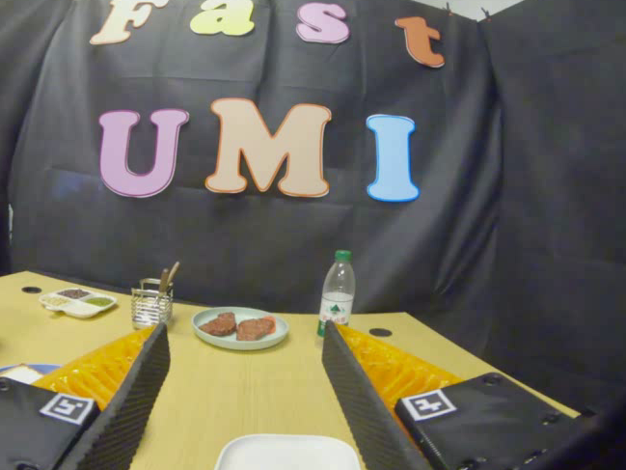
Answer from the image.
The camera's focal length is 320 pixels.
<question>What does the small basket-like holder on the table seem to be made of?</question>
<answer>Metal wire</answer>
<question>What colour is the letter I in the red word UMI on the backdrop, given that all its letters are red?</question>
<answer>Blue</answer>
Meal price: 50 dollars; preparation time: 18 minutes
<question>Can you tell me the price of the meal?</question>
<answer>The meal costs 50 dollars.</answer>
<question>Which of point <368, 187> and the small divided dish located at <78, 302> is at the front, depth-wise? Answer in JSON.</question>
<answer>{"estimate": "small divided dish located at <78, 302>"}</answer>
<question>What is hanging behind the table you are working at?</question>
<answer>A black cloth backdrop with colourful letters on it is hanging behind the table.</answer>
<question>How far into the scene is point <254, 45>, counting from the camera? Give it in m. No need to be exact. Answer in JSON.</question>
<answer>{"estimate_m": 0.88}</answer>
